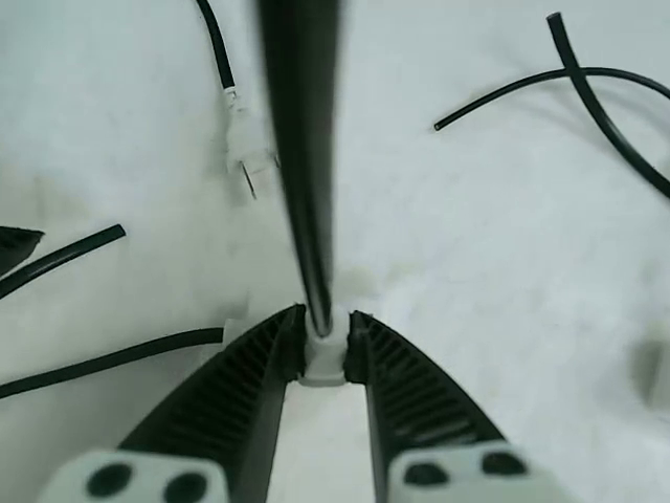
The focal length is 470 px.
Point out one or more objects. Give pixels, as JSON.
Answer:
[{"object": "dark cord", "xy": [303, 156]}]

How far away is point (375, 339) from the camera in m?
0.120

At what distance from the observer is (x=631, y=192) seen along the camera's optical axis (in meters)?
0.204

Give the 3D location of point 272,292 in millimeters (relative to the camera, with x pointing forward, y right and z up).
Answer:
(180, -27, -16)

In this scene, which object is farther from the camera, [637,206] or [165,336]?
[637,206]

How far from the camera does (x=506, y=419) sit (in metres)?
0.171

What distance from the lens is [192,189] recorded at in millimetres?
192

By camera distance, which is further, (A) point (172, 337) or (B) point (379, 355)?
(A) point (172, 337)

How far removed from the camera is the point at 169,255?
182 mm

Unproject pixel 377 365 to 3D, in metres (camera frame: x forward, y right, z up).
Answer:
(0.109, 0.008, -0.026)

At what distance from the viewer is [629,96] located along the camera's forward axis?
221 mm

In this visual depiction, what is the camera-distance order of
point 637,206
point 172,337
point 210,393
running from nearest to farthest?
point 210,393 → point 172,337 → point 637,206

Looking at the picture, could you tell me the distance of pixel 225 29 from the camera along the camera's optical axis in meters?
0.218

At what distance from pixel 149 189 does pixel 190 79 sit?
0.055m

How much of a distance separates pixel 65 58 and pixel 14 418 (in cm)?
15.0

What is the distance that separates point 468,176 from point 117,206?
144mm

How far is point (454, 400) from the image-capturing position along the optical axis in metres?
0.094
